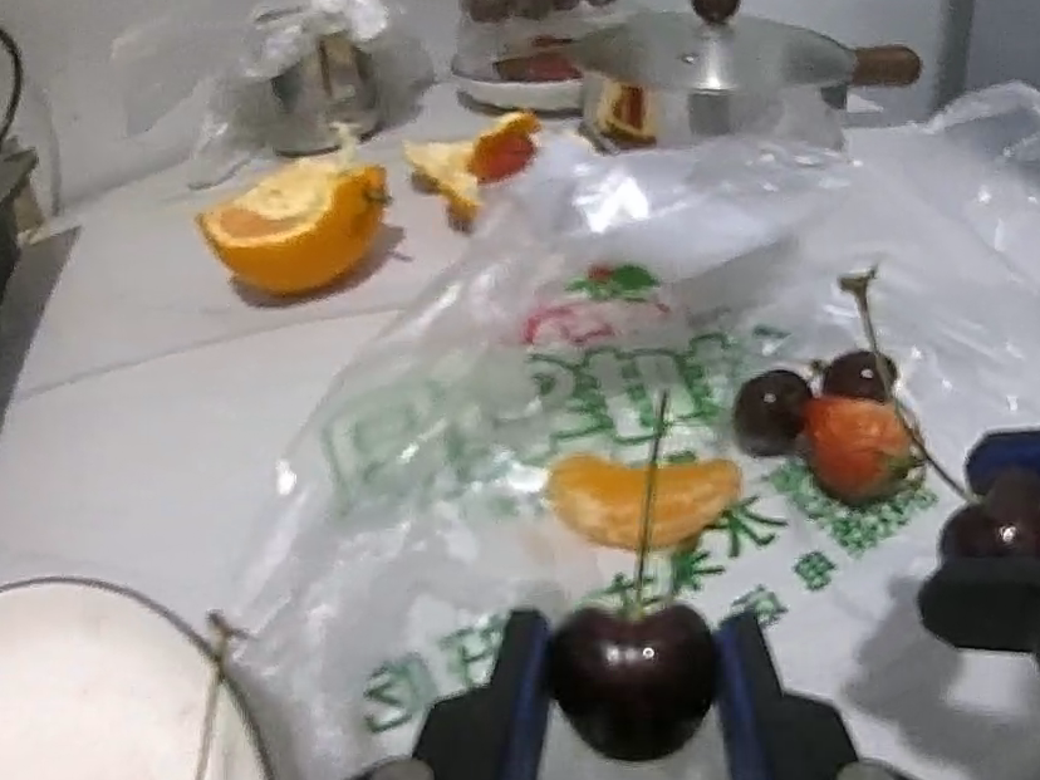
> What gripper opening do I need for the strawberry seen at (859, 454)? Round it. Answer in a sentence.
For the strawberry seen at (859, 454), the width is 3cm.
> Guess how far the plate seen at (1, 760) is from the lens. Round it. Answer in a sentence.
In camera coordinates, the plate seen at (1, 760) has a depth of 16cm.
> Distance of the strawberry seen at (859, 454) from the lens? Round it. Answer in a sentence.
The distance between the lens and the strawberry seen at (859, 454) is 22cm.
